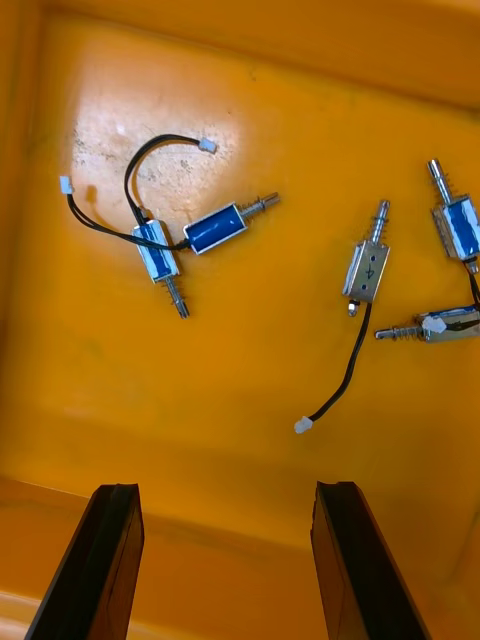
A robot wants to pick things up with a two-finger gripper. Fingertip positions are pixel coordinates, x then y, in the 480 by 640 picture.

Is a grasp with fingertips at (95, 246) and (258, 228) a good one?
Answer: No

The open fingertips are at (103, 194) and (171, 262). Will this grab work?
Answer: No

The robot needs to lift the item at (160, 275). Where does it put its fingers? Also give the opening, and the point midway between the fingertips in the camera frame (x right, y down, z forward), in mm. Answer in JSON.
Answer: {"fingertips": [[124, 266], [173, 205]], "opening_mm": 42, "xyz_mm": [-43, -39, 209]}

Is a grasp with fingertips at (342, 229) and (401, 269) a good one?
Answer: Yes

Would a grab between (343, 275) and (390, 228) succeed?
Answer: No

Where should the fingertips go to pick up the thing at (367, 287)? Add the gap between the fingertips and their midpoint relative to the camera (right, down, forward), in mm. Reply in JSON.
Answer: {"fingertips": [[332, 250], [398, 268]], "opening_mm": 37, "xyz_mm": [72, -27, 208]}

